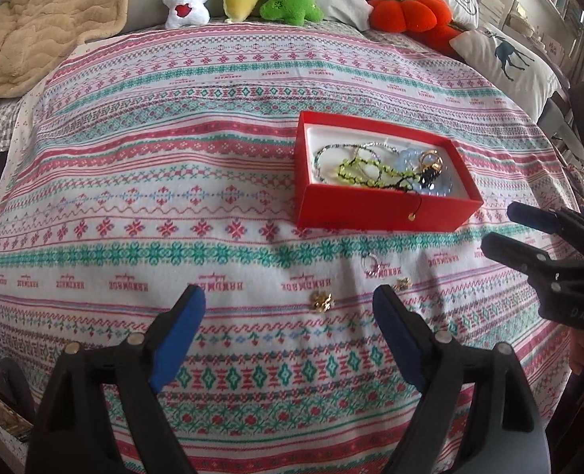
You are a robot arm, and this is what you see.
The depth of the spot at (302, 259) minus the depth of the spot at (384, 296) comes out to 9.2 cm.
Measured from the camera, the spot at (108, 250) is 15.4 cm away.
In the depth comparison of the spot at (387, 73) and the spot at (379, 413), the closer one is the spot at (379, 413).
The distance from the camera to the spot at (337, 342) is 17.1 cm.
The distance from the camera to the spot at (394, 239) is 20.9 cm.
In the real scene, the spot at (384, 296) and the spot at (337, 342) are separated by 8.7 cm, point to point.
